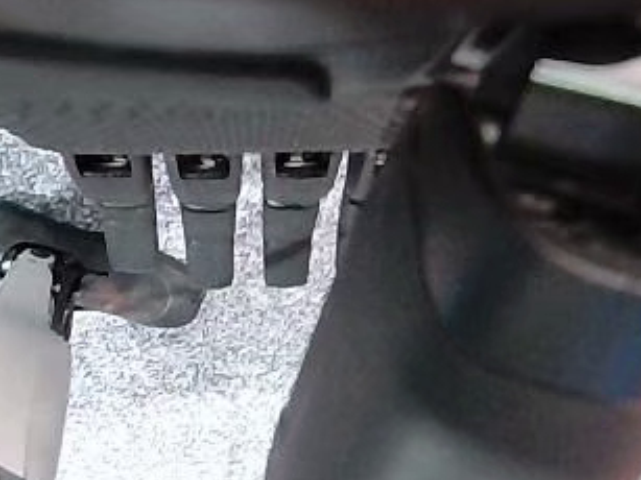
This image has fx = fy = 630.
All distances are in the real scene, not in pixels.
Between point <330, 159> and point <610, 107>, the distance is 3.0in.
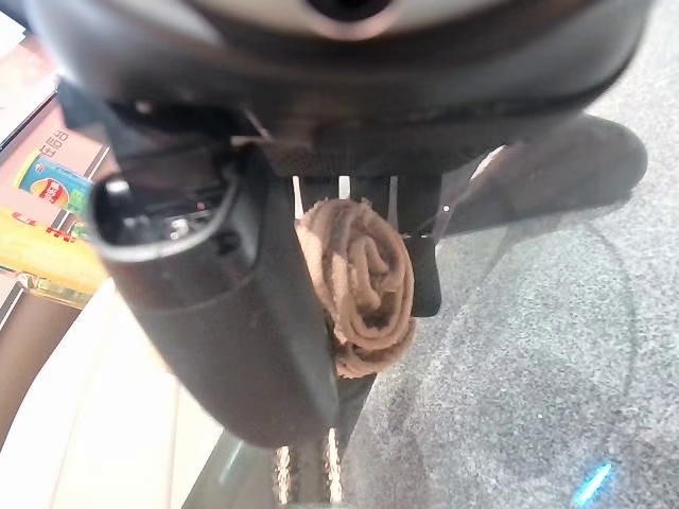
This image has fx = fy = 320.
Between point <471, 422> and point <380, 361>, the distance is 15.6in.
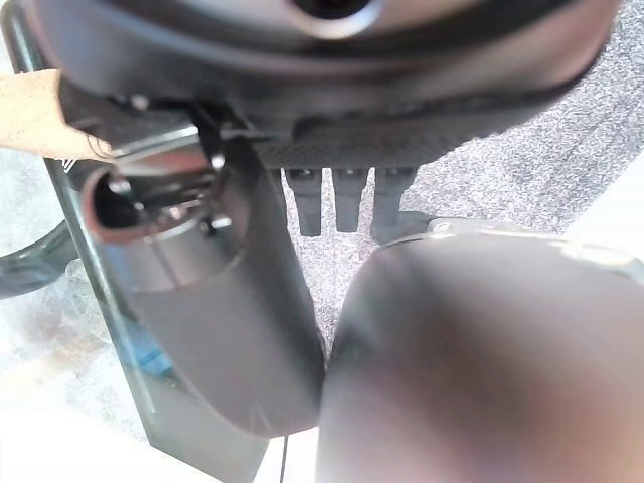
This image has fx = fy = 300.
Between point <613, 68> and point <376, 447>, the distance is 29.3in.
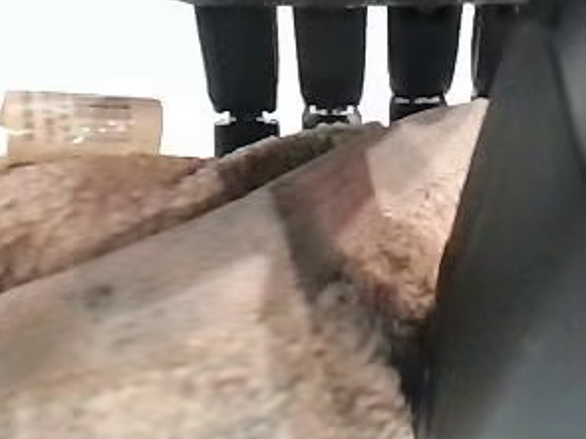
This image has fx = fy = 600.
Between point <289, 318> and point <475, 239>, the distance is 1.5in.
